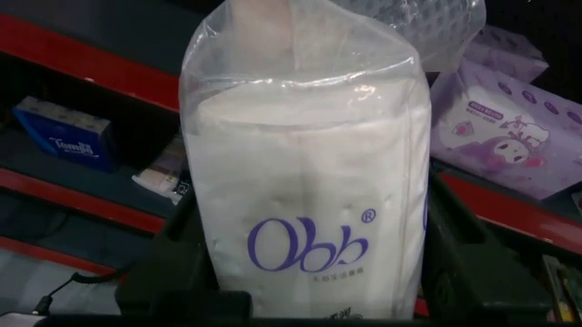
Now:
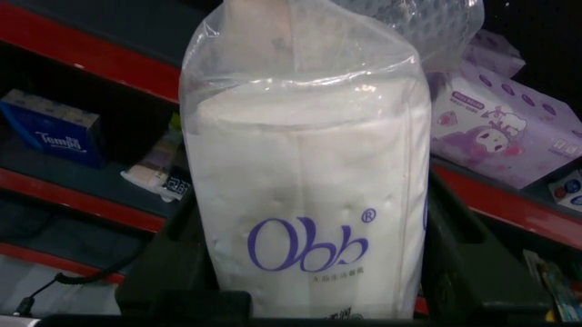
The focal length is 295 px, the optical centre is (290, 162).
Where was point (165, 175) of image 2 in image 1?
[175, 179]
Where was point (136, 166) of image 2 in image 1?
[147, 170]
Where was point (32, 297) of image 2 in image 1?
[50, 296]
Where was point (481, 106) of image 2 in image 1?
[500, 116]
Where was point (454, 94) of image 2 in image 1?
[470, 103]
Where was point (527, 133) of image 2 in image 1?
[550, 143]
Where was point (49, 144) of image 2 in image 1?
[63, 150]
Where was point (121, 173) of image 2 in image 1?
[132, 177]
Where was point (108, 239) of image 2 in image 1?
[122, 240]
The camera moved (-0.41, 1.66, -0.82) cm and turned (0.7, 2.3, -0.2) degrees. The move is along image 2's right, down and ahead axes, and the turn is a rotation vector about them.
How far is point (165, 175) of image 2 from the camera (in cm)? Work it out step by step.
Same point in image 1: (175, 179)
Lens distortion: small
With the camera's turn undone = (175, 179) rotated by (-0.7, -2.3, 0.2) degrees = (161, 183)
Disparity in y = 183 - 175 = 8 px, too small to triangulate
Depth by eye ≈ 64.6 cm
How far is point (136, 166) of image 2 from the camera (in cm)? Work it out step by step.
Same point in image 1: (147, 170)
Lens distortion: small
With the camera's turn undone = (147, 170) rotated by (-0.7, -2.3, 0.2) degrees = (132, 173)
Disparity in y = 173 - 166 = 7 px, too small to triangulate
Depth by eye ≈ 66.1 cm
